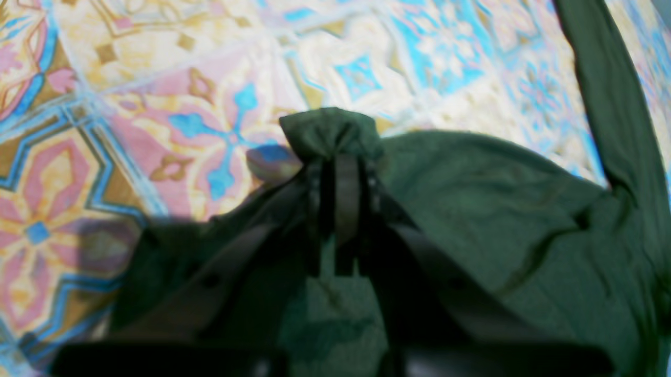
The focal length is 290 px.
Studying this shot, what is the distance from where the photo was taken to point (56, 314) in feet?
0.39

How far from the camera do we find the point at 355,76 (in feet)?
0.62

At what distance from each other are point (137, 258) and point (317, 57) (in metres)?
0.15

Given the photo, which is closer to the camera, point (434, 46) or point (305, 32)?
point (305, 32)

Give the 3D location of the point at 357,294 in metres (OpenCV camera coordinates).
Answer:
(0.009, 0.060, 0.166)

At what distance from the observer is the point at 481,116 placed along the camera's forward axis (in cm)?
23.6

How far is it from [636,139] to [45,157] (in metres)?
0.51

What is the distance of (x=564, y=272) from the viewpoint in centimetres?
24.4

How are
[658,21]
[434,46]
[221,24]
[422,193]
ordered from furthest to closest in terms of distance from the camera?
1. [658,21]
2. [434,46]
3. [422,193]
4. [221,24]

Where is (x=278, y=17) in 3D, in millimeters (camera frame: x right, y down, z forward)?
(-37, -104, 168)

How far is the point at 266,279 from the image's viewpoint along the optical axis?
0.246 ft

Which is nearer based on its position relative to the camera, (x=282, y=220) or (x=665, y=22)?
(x=282, y=220)

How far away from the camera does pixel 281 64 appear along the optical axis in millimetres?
168

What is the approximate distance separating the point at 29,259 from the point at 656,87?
68.1 centimetres

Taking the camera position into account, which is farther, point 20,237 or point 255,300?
point 20,237

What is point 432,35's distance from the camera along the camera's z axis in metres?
0.22

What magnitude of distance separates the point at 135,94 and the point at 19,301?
0.10 m

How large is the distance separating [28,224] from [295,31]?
6.37 inches

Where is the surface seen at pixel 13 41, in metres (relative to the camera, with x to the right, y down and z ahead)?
(-0.140, -0.065, 0.118)

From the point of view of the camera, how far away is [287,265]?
8.6cm

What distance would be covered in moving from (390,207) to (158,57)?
138 mm

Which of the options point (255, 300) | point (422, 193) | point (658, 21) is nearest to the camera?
point (255, 300)

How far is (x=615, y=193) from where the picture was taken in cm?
29.7
